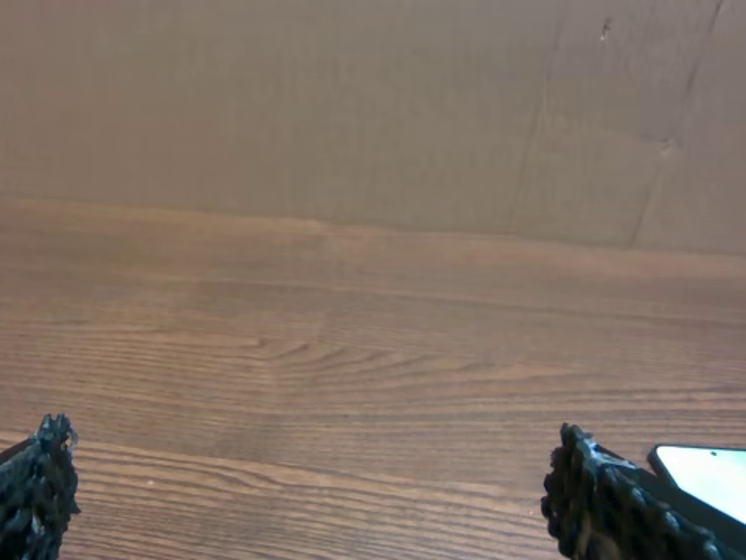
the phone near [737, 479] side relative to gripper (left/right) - Right
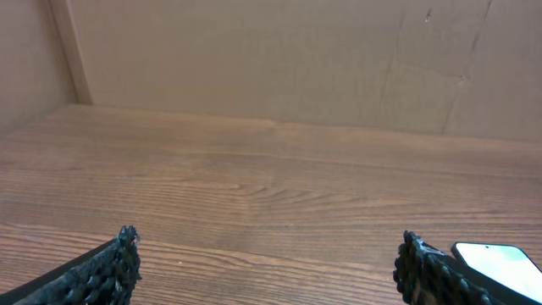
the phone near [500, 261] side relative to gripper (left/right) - Right
